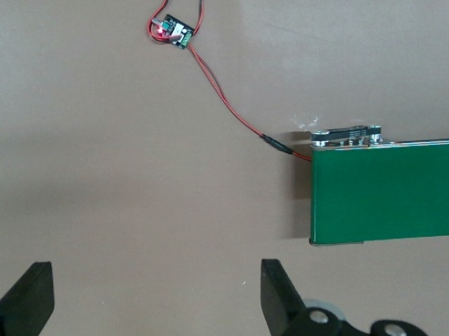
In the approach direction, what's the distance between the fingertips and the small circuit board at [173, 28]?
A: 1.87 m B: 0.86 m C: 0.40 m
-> C
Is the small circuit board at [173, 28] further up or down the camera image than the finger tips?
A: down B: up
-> B
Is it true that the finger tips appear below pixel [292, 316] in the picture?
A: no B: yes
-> A
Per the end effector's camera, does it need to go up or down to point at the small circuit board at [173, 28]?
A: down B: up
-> B
